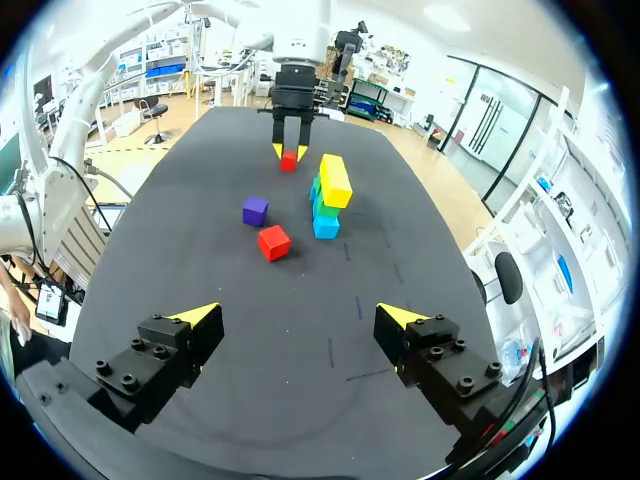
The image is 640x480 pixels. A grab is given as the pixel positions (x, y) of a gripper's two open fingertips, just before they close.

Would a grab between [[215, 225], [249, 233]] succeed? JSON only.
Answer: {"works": false, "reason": "misses"}

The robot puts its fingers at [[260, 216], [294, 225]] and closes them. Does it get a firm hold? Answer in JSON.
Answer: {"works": false, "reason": "finger_hits_object"}

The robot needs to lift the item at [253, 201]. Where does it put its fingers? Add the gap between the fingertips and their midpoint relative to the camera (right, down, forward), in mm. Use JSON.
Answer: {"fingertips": [[239, 212], [272, 219]], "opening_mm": 53, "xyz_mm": [-77, -26, 313]}

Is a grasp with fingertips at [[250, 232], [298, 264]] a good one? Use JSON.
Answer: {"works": true}

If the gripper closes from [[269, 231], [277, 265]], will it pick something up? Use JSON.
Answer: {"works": true}

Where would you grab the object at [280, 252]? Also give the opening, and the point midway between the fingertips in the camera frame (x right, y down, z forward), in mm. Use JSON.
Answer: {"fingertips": [[252, 262], [291, 234]], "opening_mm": 73, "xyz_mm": [-45, 20, 282]}

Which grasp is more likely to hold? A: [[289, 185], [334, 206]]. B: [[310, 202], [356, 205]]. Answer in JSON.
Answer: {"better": "B", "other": "finger_hits_object"}

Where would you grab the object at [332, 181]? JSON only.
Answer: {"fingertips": [[305, 185], [353, 191]]}

